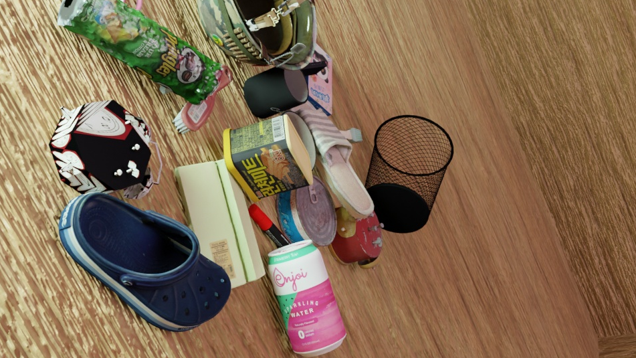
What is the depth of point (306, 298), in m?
0.924
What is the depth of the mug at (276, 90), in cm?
109.1
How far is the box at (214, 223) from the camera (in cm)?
89.7
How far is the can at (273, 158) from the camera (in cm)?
95.0
